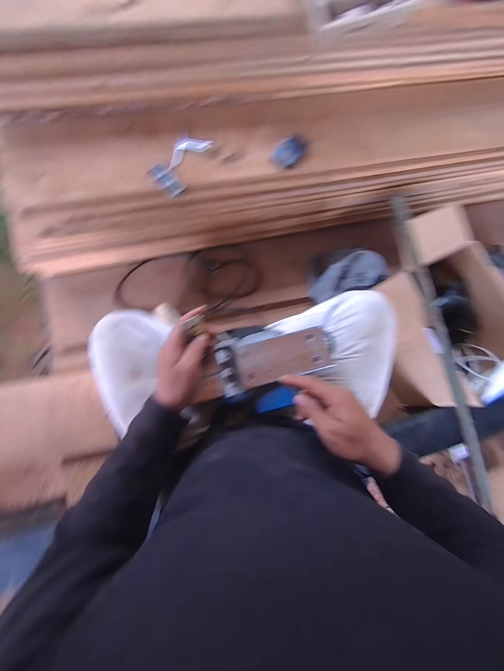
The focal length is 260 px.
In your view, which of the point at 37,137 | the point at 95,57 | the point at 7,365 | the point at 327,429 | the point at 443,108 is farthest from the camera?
the point at 7,365

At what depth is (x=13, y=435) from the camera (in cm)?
61.5

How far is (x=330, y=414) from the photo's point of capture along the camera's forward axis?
312 millimetres

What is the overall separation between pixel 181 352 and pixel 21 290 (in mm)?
1500

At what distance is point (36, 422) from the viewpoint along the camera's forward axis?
606 mm

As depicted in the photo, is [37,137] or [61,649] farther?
[37,137]

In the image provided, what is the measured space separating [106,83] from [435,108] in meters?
0.74

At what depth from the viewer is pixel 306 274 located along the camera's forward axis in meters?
0.73

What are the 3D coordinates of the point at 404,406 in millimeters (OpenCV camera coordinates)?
(430, 201, 725)

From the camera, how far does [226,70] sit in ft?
1.79

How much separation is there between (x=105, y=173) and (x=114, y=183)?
0.03 meters

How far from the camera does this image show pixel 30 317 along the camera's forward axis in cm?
137.5

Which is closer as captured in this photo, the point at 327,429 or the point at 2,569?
the point at 327,429

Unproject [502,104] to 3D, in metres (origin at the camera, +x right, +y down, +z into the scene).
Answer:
(0.602, -0.555, 0.618)

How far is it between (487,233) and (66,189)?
129.5cm

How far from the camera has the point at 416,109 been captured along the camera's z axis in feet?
2.08

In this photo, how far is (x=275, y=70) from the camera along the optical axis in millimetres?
560

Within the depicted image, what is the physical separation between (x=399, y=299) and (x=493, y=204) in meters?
0.67

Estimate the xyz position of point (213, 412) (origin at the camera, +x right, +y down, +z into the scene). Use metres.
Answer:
(-0.072, 0.142, 0.477)

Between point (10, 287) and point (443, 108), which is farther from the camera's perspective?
point (10, 287)

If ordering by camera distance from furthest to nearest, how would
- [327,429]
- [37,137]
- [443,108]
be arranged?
[443,108], [37,137], [327,429]

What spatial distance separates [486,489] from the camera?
0.53 metres

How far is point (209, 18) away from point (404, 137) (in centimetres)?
49.2
